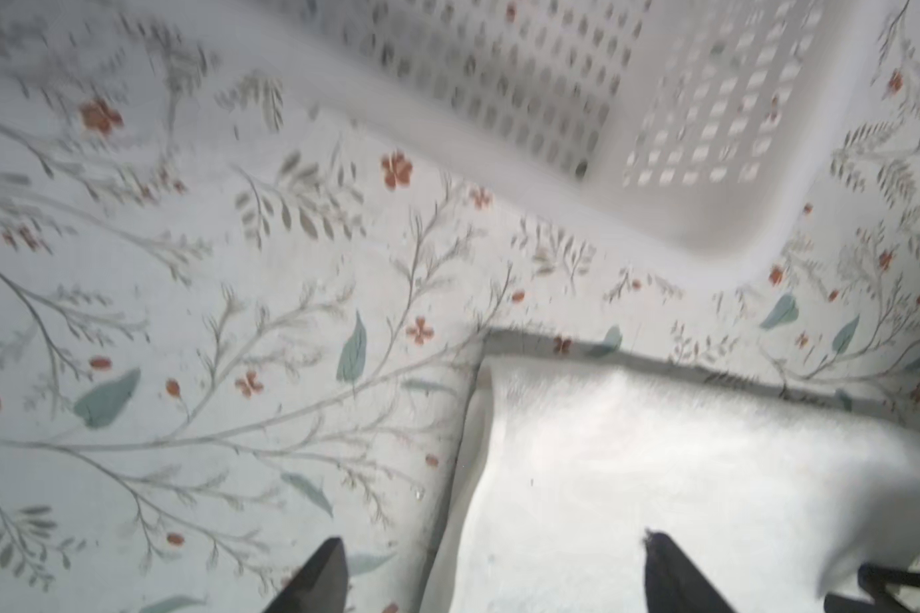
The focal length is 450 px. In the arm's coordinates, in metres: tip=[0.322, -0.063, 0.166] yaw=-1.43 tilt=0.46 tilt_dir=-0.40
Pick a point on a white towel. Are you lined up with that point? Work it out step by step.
White towel: pixel (652, 459)
Where the gripper would land: (420, 383)
Error right in the picture ≈ 0.144 m
Error up in the picture ≈ -0.055 m
Picture right, in the arm's axes = (cos(yaw), sin(yaw)) = (cos(-1.43), sin(-1.43)) = (0.140, -0.990)
Picture up, in the arm's axes = (-sin(yaw), cos(yaw)) = (0.990, 0.140)
Move = error right × picture right + error up × picture up = 0.144 × (0.140, -0.990) + (-0.055) × (0.990, 0.140) = (-0.034, -0.150) m
Goal = tip + move = (0.322, -0.063) + (-0.034, -0.150) = (0.288, -0.213) m
Distance to move = √((-0.034)² + (-0.150)²) = 0.154 m
Lined up (within 0.02 m)? 0.154 ≥ 0.02, so no
